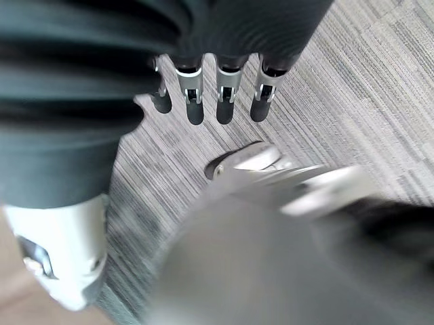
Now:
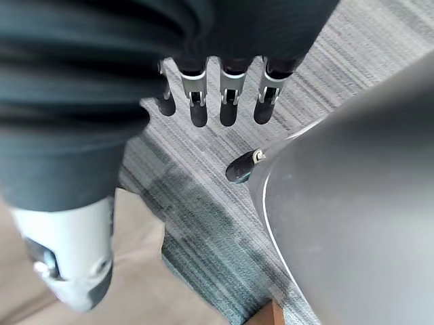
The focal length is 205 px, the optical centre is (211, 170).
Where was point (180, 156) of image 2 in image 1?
[124, 168]
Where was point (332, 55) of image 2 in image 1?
[279, 96]
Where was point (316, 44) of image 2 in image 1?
hidden
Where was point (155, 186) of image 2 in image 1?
hidden
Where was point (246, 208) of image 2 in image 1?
hidden
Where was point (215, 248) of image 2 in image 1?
[148, 266]
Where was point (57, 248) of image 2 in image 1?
on the gripper
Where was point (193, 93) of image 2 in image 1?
on the gripper
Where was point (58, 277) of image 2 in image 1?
on the gripper
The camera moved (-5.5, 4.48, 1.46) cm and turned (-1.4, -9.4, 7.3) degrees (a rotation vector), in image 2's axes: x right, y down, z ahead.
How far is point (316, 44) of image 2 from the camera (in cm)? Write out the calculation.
Match in image 1: hidden, so can't triangulate
Depth by eye ≈ 54.8 cm
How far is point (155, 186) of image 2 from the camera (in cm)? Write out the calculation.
Match in image 1: hidden, so can't triangulate
Depth by eye ≈ 59.8 cm
